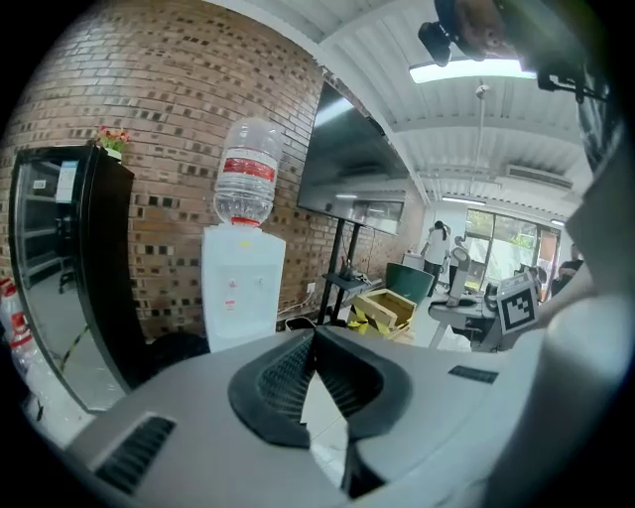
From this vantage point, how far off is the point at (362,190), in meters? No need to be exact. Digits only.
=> 0.94
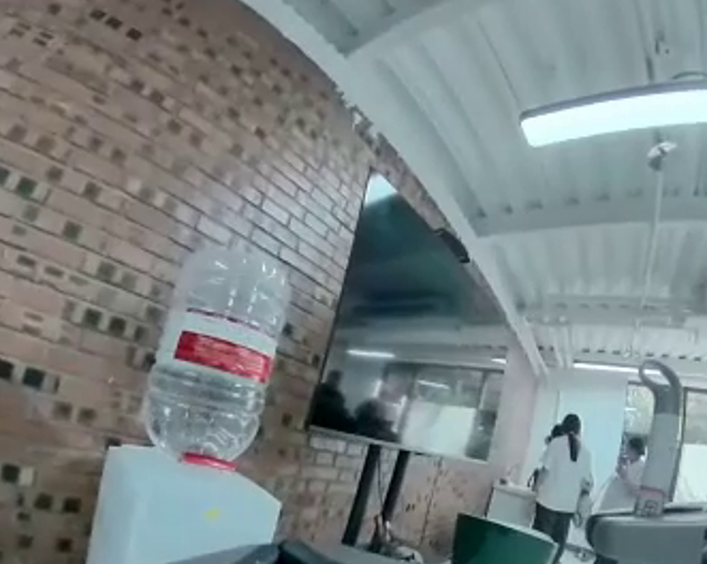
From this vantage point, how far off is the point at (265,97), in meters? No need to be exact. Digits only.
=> 1.21
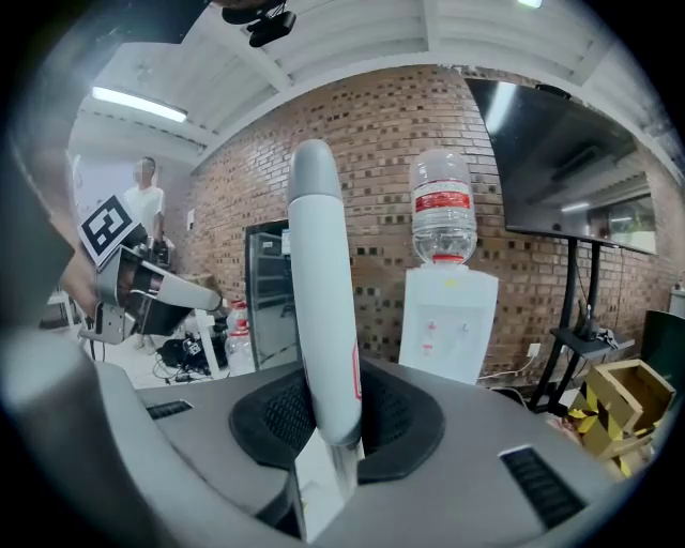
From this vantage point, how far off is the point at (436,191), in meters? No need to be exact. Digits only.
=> 0.49
